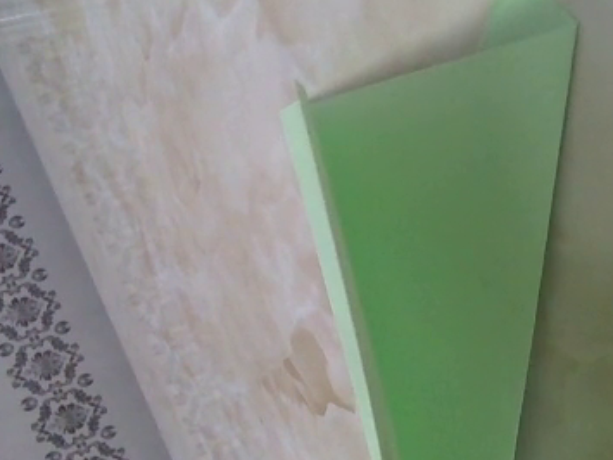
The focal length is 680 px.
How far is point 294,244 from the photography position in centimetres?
17.6

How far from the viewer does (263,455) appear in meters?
0.299

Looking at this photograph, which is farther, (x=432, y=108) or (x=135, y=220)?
(x=135, y=220)

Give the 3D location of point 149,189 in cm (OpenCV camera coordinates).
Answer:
(-6.7, -1.7, 30.7)

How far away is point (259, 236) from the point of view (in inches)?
7.77

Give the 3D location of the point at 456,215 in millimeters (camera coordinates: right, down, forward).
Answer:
(21, -2, 95)

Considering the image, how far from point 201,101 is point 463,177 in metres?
0.124

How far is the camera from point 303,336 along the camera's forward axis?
0.194 m

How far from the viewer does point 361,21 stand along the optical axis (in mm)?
113

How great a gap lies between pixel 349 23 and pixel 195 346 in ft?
0.832

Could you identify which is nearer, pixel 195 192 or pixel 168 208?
pixel 195 192

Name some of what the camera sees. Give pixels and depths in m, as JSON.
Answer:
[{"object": "paper", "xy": [451, 270], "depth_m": 0.099}]

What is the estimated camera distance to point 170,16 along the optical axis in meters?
0.200

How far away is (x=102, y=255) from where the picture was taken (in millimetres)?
538

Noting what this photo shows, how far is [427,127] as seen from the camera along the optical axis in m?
0.094

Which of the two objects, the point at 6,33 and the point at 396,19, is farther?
the point at 6,33

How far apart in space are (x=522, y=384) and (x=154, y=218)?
242 mm
